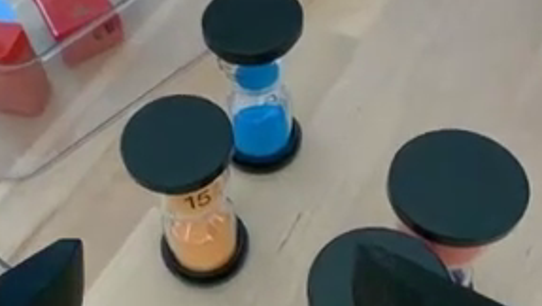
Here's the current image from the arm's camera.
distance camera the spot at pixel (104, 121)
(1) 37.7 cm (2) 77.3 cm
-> (1) 37.7 cm
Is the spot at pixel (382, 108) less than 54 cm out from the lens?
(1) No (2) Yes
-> (2) Yes
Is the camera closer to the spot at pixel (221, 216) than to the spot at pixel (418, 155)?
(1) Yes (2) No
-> (2) No
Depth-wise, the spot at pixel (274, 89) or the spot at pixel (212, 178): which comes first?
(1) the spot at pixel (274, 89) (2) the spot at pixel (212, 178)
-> (2) the spot at pixel (212, 178)
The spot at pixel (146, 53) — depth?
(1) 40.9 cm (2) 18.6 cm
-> (1) 40.9 cm
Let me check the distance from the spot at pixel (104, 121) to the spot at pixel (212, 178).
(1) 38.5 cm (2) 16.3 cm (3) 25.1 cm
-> (2) 16.3 cm
